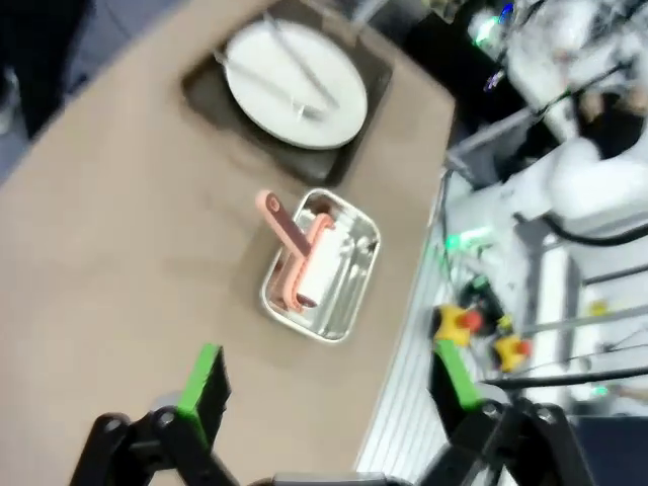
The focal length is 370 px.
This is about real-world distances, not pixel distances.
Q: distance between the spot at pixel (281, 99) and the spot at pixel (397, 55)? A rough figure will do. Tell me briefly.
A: That's roughly 40 cm.
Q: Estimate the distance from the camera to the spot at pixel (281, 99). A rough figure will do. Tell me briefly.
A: It's roughly 55 cm from the lens.
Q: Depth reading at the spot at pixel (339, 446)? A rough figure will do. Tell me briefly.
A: 47 cm, roughly.
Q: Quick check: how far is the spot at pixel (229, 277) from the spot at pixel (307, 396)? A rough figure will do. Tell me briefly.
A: 19 cm
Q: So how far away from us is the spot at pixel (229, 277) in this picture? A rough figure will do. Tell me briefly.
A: I'd say 46 cm.
